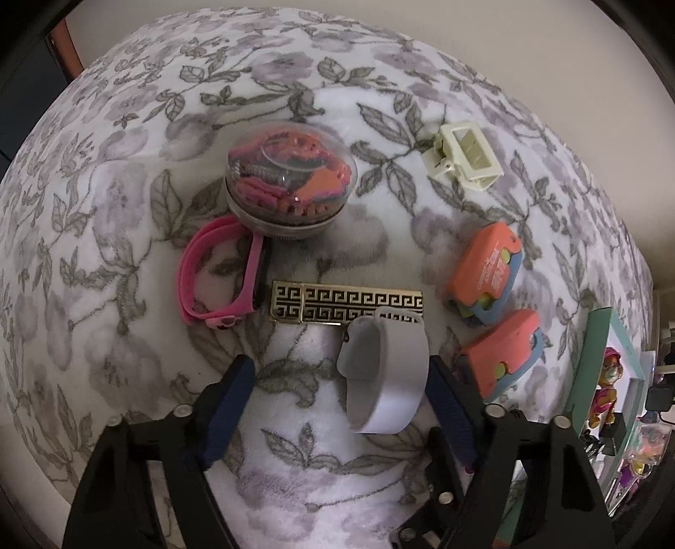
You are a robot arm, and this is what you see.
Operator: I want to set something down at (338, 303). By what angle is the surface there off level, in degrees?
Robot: 1
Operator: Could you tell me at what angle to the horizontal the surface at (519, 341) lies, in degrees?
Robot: 2
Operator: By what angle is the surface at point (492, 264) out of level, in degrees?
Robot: 1
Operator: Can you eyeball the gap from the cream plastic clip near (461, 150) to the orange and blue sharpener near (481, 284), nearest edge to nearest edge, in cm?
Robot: 3
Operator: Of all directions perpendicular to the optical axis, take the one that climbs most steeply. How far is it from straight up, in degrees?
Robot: 75
